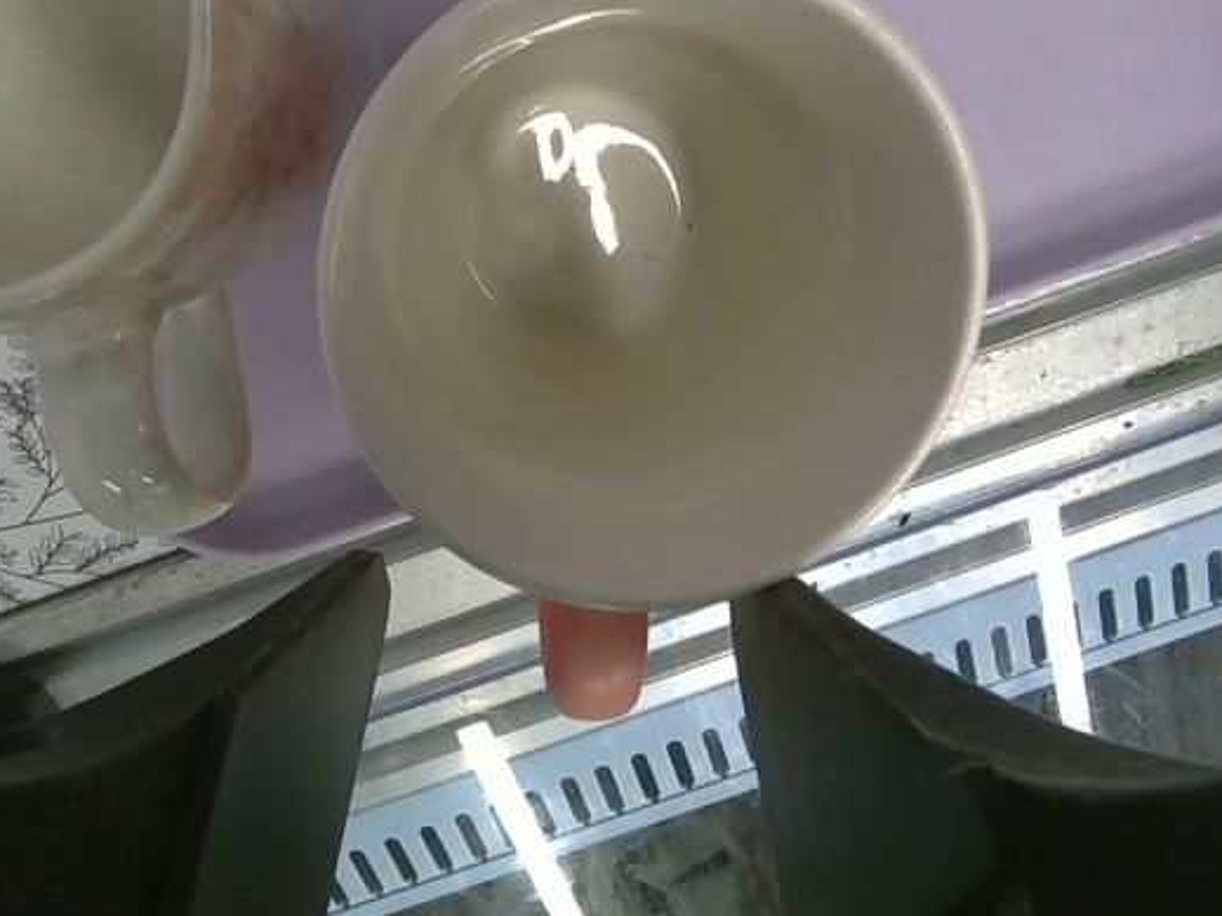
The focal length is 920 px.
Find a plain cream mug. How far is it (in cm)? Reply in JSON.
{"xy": [768, 333], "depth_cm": 14.7}
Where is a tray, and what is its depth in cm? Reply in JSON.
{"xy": [1119, 36], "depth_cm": 20.4}
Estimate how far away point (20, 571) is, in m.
0.223
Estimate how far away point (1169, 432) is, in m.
0.245
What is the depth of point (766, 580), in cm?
12.4
